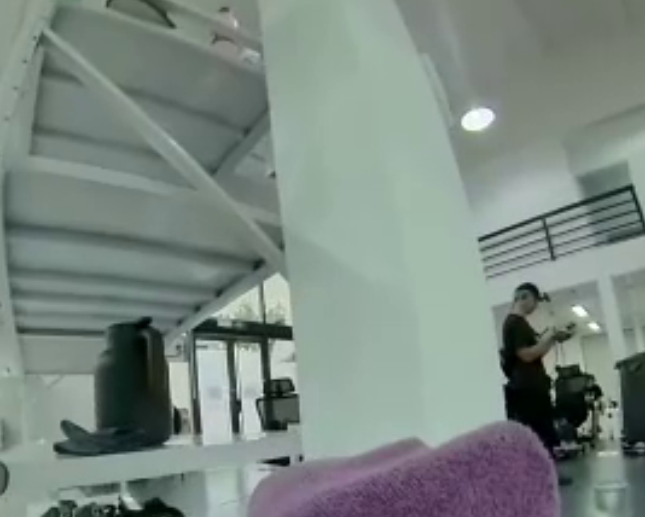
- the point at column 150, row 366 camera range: 0.50 m
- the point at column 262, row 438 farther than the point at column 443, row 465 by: 0.39 m
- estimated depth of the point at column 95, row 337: 1.13 m
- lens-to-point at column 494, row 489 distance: 0.08 m
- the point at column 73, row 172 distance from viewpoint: 0.47 m
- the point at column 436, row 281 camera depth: 0.44 m
